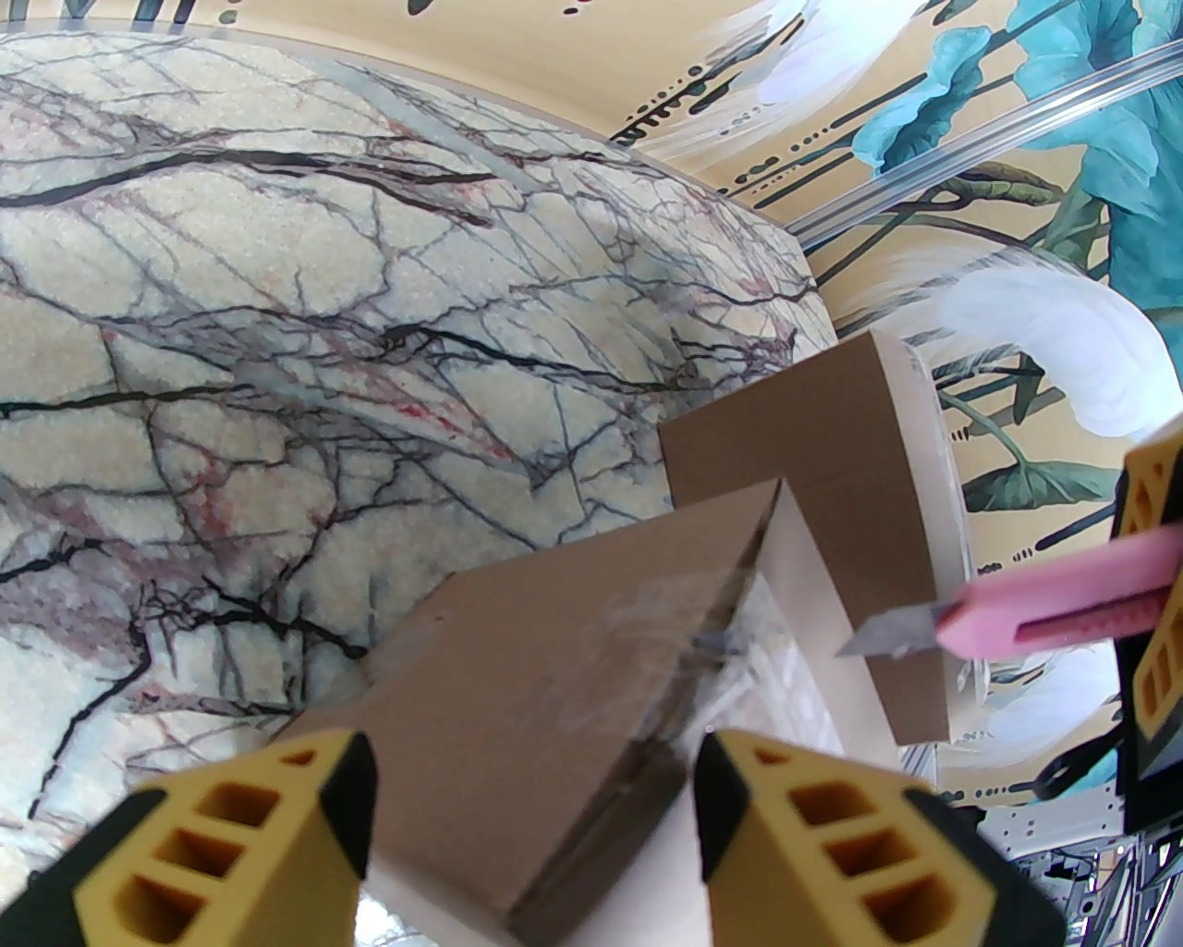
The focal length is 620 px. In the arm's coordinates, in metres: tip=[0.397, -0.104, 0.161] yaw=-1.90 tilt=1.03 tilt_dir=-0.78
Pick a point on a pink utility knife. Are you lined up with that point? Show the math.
Pink utility knife: at (1037, 622)
Spot straight below the gripper: (268, 708)
Error right in the picture ≈ 0.060 m
Error up in the picture ≈ 0.007 m
Picture right, in the arm's axes = (cos(yaw), sin(yaw)) = (cos(-1.90), sin(-1.90)) = (-0.323, -0.946)
Picture up, in the arm's axes = (-sin(yaw), cos(yaw)) = (0.946, -0.323)
Move = error right * picture right + error up * picture up = 0.060 * (-0.323, -0.946) + 0.007 * (0.946, -0.323) = (-0.013, -0.059) m
New position = tip + move = (0.397, -0.104) + (-0.013, -0.059) = (0.384, -0.163) m
Distance to move = sqrt((-0.013)^2 + (-0.059)^2) = 0.060 m
Lined up (within 0.02 m)? 0.060 >= 0.02, so no
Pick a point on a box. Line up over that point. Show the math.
Box: at (847, 422)
Spot straight below the gripper: (268, 708)
Error right in the picture ≈ 0.240 m
Error up in the picture ≈ 0.139 m
Picture right, in the arm's axes = (cos(yaw), sin(yaw)) = (cos(-1.90), sin(-1.90)) = (-0.323, -0.946)
Picture up, in the arm's axes = (-sin(yaw), cos(yaw)) = (0.946, -0.323)
Move = error right * picture right + error up * picture up = 0.240 * (-0.323, -0.946) + 0.139 * (0.946, -0.323) = (0.054, -0.272) m
New position = tip + move = (0.397, -0.104) + (0.054, -0.272) = (0.451, -0.376) m
Distance to move = sqrt(0.054^2 + (-0.272)^2) = 0.277 m
Lined up already (within 0.02 m)? 0.277 >= 0.02, so no
